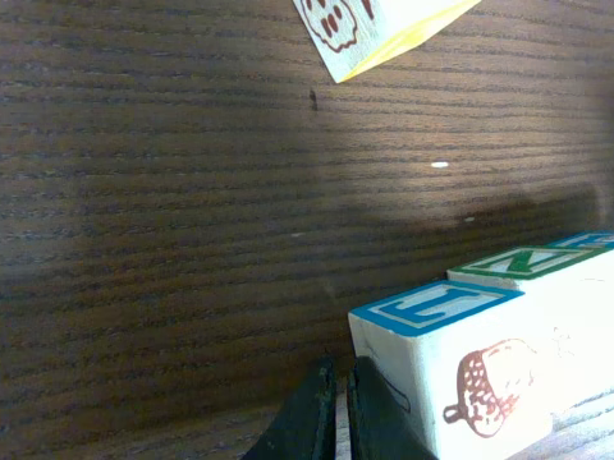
### I'd like to know which is nearer the camera: the acorn drawing at <486, 382> or the surface at <479, 40>.
The acorn drawing at <486, 382>.

### Give the range difference of the surface at <571, 176> relative to the surface at <42, 258>. [mm]
48 millimetres.

### From the camera's point of view, is the surface at <417, 169> or the surface at <495, 401> farther away?
The surface at <417, 169>.

### How far is the surface at <580, 378> from where the picture was taken? [mm]
90 millimetres.

